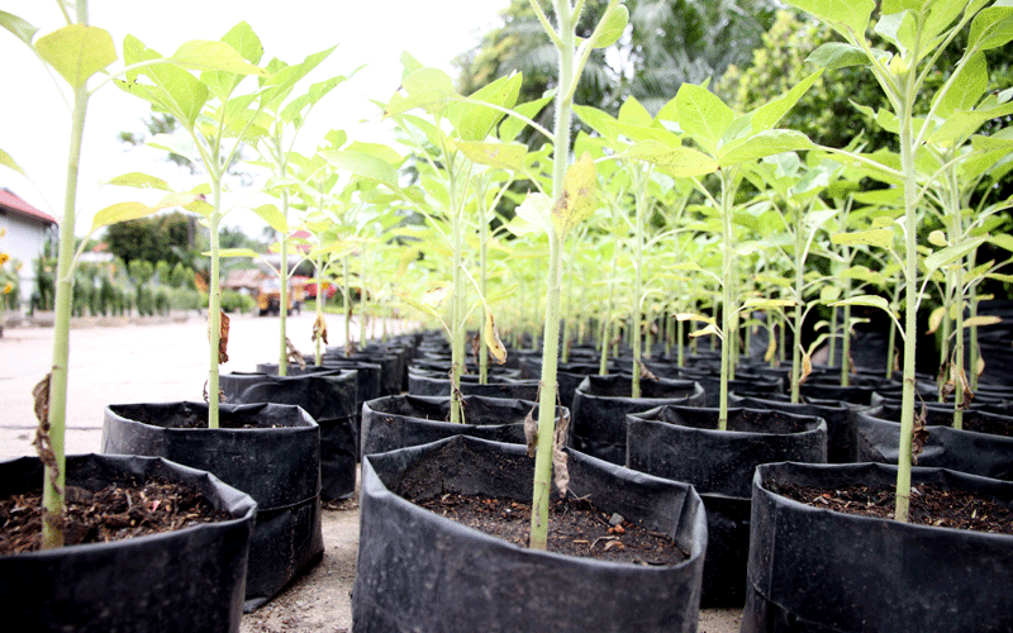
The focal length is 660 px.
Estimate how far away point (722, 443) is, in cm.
60.5
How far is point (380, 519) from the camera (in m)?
0.40
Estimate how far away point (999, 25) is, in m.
0.48
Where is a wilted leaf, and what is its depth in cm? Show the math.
Position in the image: (576, 195)
Edges: (561, 236), (590, 155)
Span in the image = sqrt((590 - 561)^2 + (236 - 155)^2) = 86 px
Physical span: about 5.0 cm
Distance from the camera = focal length * physical span / span in the image = 660 * 5.0 / 86 = 38.4 cm
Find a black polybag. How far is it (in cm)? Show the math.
Position in the image: (246, 469)
Edges: (109, 405), (322, 539)
Span in the image = sqrt((322 - 109)^2 + (539 - 405)^2) = 252 px
Physical span: about 22.2 cm
Distance from the camera = focal length * physical span / span in the image = 660 * 22.2 / 252 = 58.1 cm
